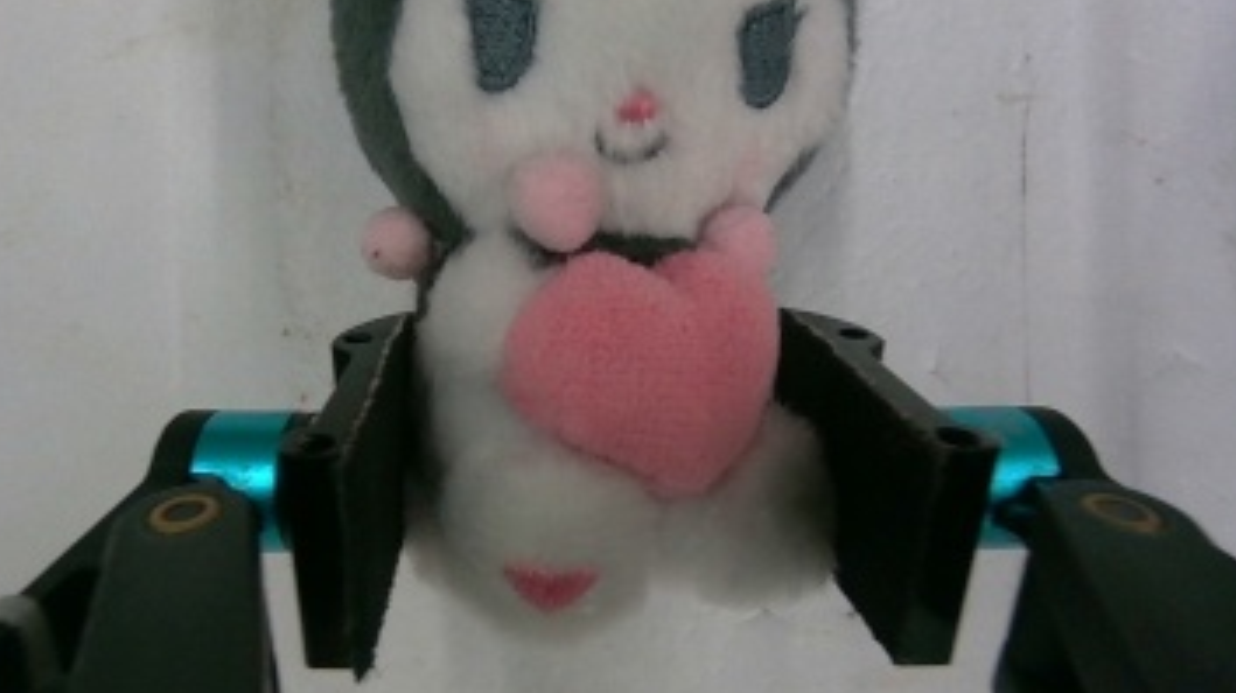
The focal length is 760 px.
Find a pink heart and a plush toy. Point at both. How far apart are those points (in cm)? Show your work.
Pink heart: pixel (639, 348), depth ≈ 7.0 cm
Plush toy: pixel (593, 68), depth ≈ 7.5 cm
Offset across the image ≈ 2.8 cm
Depth offset = 7.5 − 7.0 = 0.5 cm
Total distance = √(offset across the image² + depth offset²) = √(2.8² + 0.5²) = 2.8 cm
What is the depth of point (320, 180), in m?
0.131
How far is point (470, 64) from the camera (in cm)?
7.5
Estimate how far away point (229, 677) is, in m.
0.049
